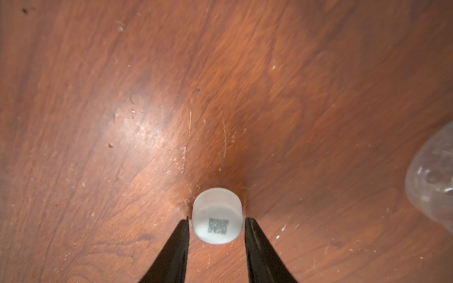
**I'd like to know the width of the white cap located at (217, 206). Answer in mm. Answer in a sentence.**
To grasp the white cap located at (217, 206), the gripper must open about 28 millimetres.

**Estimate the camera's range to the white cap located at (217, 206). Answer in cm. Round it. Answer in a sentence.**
The distance from the camera to the white cap located at (217, 206) is 9 centimetres.

